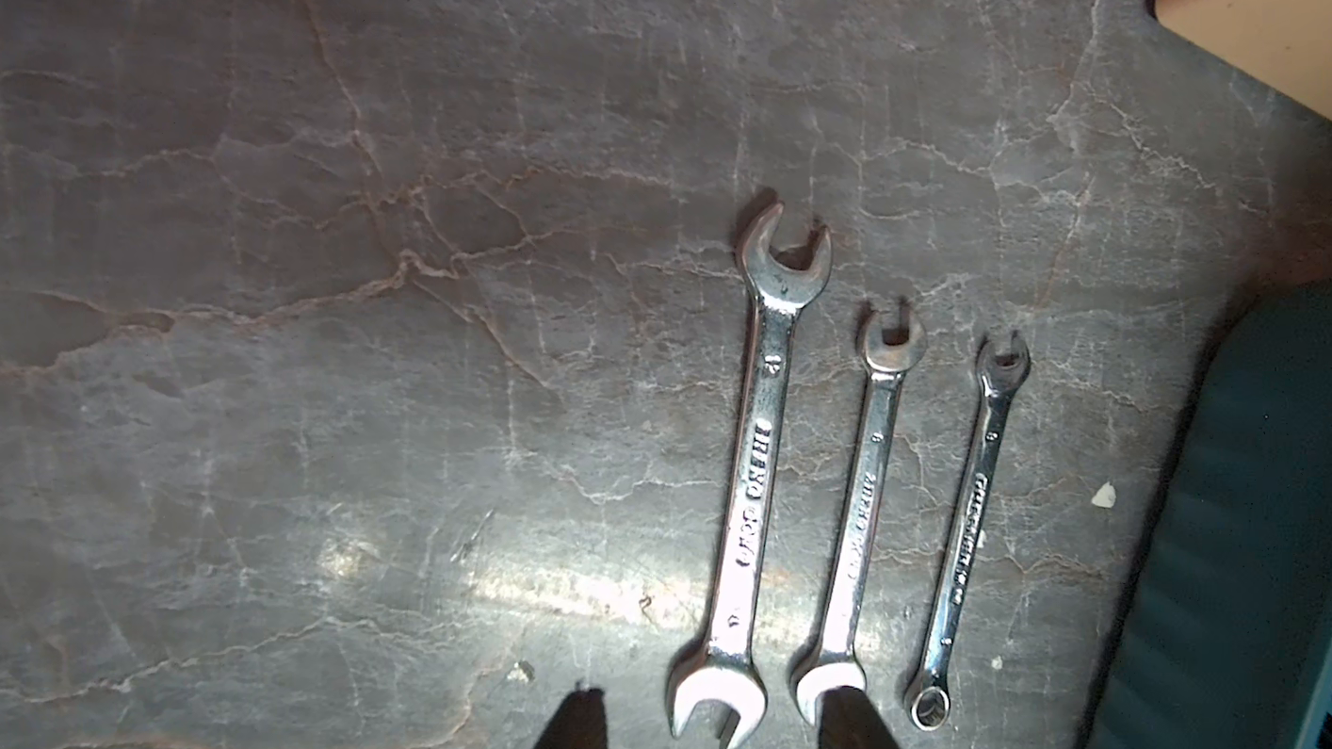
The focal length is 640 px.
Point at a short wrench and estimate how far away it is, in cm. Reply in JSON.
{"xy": [829, 667], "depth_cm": 19.7}
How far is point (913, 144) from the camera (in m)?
0.18
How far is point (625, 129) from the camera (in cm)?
16.5
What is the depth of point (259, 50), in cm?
14.7
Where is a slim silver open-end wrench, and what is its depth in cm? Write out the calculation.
Position in the image: (716, 675)
Edge pixels: (716, 701), (781, 263)
Apparent span = √((781 - 716)² + (701 - 263)²) = 443 px
Physical span ≈ 12.4 cm
Distance = focal length × physical span / apparent span = 640 × 12.4 / 443 = 17.9 cm
